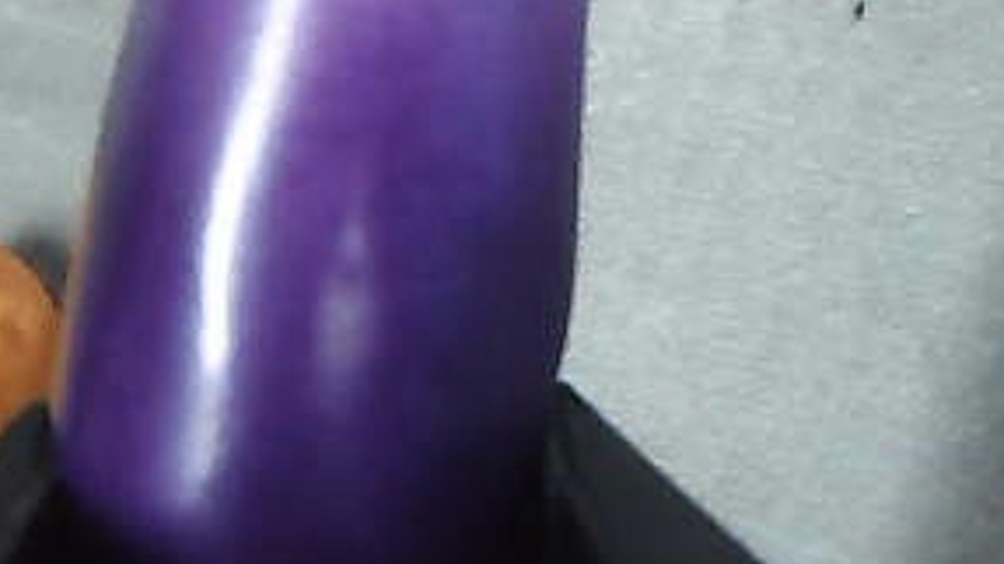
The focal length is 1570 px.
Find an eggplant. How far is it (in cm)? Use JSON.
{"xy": [351, 187], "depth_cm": 9.4}
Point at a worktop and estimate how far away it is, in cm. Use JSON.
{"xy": [963, 148], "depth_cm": 34.2}
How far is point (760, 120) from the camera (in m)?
0.36
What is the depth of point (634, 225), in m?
0.36
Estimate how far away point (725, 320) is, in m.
0.34
